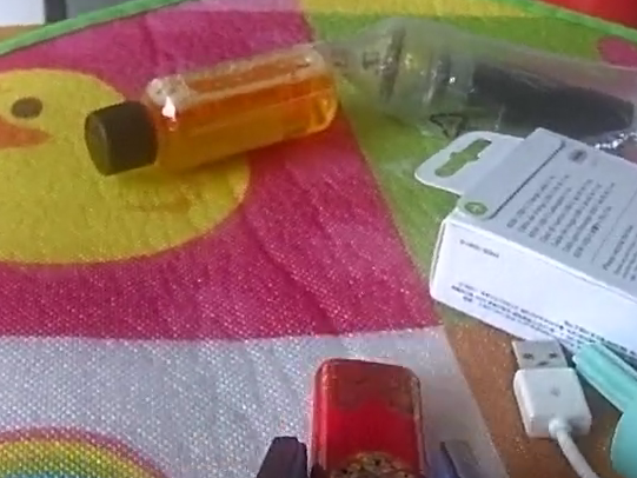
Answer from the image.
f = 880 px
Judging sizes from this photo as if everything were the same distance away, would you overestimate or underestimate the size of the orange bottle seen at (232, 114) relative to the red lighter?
underestimate
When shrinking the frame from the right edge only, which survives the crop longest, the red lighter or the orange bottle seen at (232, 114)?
the orange bottle
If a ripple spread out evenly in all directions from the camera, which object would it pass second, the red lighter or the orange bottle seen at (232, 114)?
the orange bottle
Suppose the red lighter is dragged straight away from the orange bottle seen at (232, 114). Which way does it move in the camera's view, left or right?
right
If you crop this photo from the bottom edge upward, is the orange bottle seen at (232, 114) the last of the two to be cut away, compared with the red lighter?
yes
